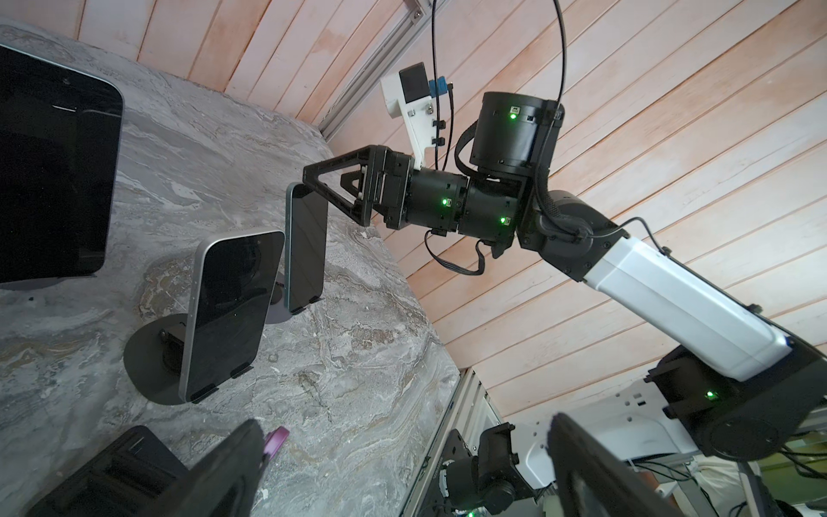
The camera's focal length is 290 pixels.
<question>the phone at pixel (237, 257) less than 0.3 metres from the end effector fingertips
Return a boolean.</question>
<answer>True</answer>
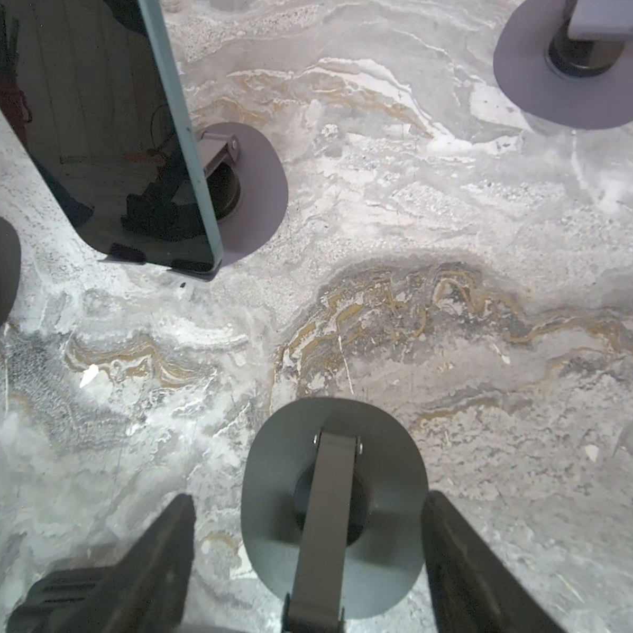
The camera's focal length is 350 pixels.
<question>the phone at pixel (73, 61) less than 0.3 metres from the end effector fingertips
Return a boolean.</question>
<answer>True</answer>
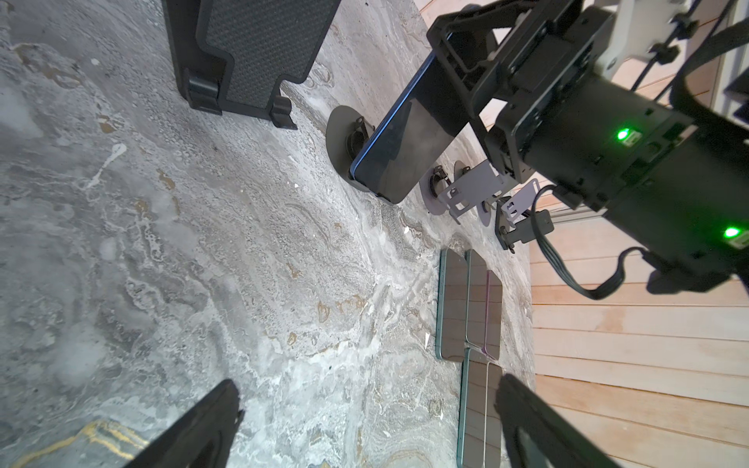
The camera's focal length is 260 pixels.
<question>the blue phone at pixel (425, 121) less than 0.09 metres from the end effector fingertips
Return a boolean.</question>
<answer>False</answer>
